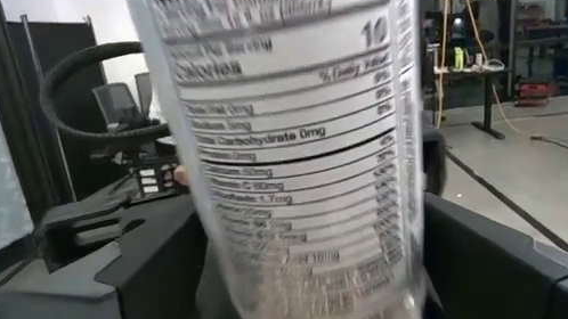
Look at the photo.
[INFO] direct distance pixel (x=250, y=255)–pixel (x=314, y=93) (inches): 1.4
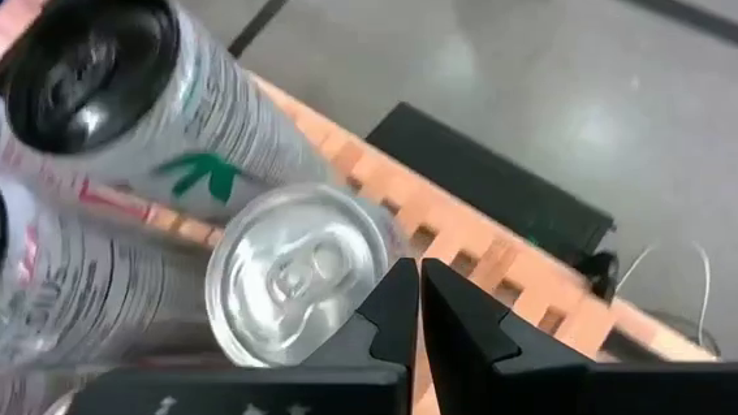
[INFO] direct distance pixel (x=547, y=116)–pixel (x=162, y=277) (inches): 51.6
